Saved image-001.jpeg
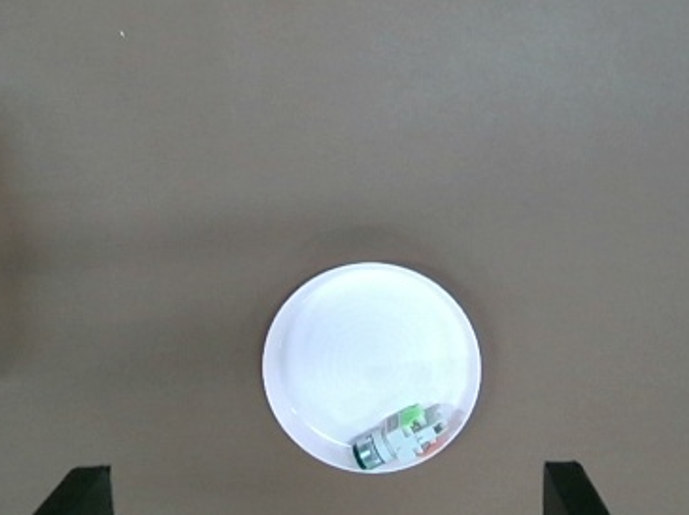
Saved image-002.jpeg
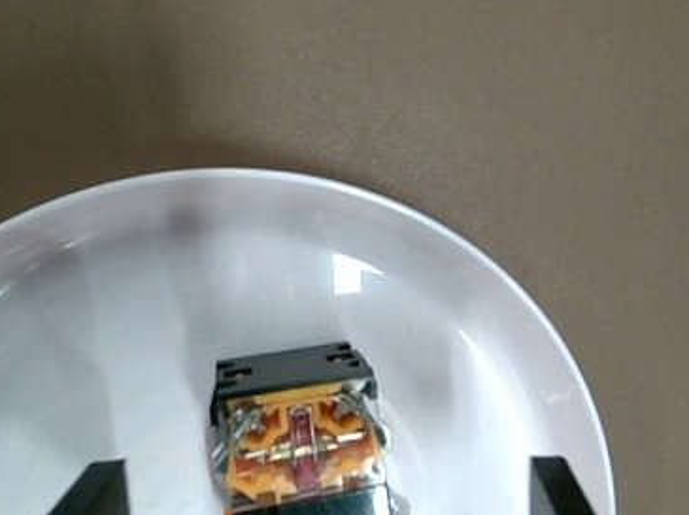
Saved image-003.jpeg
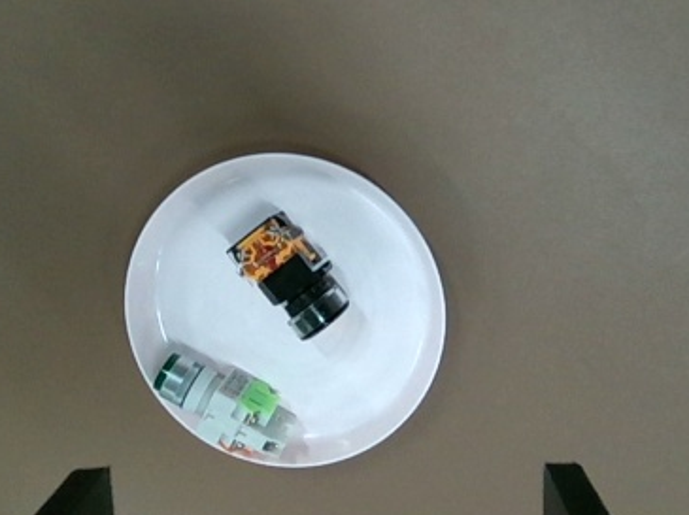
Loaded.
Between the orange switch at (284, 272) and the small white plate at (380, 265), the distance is 2 inches.
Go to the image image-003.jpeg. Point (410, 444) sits 17 inches from the camera.
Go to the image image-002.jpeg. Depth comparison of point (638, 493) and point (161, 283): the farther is point (638, 493).
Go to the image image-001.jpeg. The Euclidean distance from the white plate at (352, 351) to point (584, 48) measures 13 inches.
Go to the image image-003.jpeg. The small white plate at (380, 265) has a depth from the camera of 16 inches.
